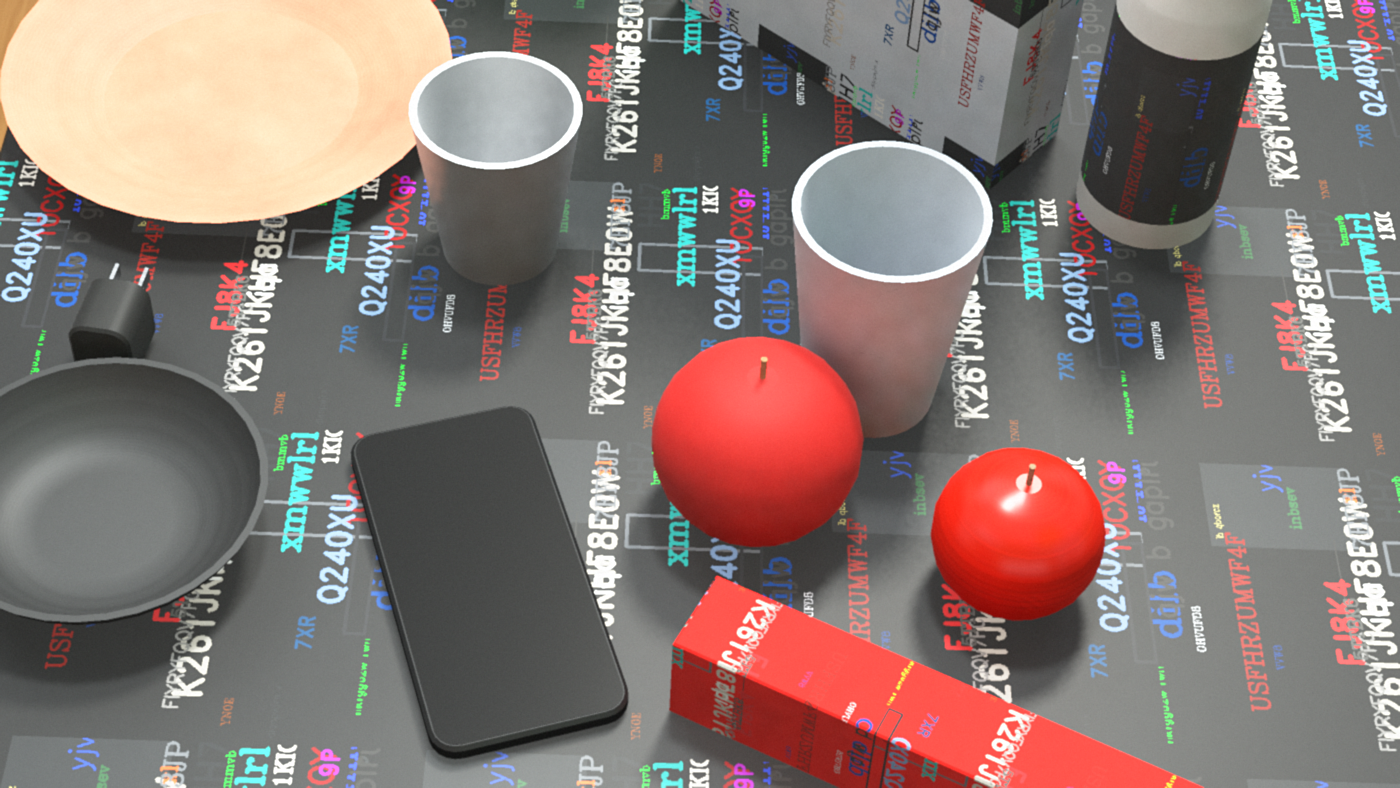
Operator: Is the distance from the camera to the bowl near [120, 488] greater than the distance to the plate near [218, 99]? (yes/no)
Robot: No
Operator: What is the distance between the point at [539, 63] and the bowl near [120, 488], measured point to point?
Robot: 9.8 in
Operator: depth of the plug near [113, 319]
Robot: 39.6 in
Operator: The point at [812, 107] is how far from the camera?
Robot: 45.6 in
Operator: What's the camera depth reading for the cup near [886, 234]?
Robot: 40.1 in
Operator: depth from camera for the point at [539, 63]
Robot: 41.3 in
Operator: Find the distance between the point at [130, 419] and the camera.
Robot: 39.4 in
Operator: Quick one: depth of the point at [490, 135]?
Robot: 42.4 in
